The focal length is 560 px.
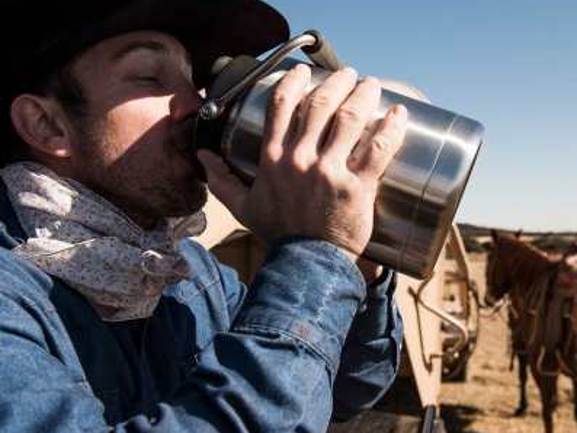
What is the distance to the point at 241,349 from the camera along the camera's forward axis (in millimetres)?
756

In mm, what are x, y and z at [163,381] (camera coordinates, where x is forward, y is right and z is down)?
(1213, -262, 349)

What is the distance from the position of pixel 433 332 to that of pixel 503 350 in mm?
7976

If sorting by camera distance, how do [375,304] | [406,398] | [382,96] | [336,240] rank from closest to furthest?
[336,240]
[382,96]
[375,304]
[406,398]

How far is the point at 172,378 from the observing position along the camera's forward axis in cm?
122

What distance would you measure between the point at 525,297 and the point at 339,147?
622 cm

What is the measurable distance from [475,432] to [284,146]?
661 cm

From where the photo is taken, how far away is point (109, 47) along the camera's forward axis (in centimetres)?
119

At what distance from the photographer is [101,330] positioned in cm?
108

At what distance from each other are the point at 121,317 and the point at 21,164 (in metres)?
0.36

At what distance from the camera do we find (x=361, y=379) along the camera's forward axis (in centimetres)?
132

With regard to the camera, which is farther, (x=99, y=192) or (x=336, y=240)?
(x=99, y=192)

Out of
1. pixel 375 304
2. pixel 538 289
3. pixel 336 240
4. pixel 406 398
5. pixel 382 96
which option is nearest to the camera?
pixel 336 240

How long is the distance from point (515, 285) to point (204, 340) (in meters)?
6.30

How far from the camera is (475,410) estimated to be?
7329mm

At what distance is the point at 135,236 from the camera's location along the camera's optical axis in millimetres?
1184

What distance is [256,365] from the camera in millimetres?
736

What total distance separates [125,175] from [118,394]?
1.38 ft

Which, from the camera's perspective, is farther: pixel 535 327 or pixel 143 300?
pixel 535 327

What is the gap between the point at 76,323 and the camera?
3.44ft

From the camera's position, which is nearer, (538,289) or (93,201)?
(93,201)

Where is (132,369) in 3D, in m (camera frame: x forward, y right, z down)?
(1.13, -0.30, 0.30)

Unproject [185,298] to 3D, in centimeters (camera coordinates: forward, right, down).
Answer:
(138, -25, 20)
